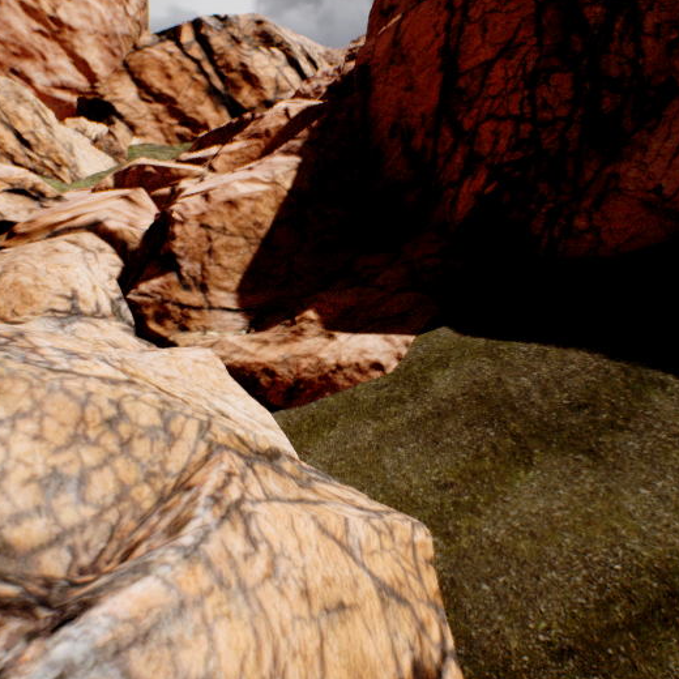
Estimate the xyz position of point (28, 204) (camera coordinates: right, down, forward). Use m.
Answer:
(-13.44, -5.84, 17.09)

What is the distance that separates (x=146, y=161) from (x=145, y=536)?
69.2ft

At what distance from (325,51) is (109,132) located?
31777 millimetres

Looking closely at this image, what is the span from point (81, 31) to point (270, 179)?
30.5 meters

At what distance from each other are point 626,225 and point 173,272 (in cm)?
1411

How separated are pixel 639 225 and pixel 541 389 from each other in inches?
280

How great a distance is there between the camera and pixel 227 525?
4093mm

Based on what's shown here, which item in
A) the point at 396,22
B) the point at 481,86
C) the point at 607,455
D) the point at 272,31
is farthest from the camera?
the point at 272,31

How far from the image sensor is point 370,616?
503 centimetres

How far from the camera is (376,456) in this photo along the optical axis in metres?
9.51

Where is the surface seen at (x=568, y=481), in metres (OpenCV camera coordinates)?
(4.30, 2.66, 8.24)

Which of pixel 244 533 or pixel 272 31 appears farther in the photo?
pixel 272 31

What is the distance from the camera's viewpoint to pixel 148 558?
3.44 meters

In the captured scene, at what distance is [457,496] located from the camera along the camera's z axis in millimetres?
8523

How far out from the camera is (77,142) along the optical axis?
86.7 feet

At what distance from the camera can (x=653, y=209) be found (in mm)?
12994

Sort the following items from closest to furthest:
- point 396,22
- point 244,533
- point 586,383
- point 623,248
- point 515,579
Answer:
point 244,533 < point 515,579 < point 586,383 < point 623,248 < point 396,22

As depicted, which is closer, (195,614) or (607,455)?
(195,614)

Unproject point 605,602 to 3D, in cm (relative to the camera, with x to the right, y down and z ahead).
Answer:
(399, 396, 668)

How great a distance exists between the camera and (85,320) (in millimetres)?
11249

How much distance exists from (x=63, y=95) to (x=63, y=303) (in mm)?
31543

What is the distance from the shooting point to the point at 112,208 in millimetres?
16204

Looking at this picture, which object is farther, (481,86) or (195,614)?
(481,86)
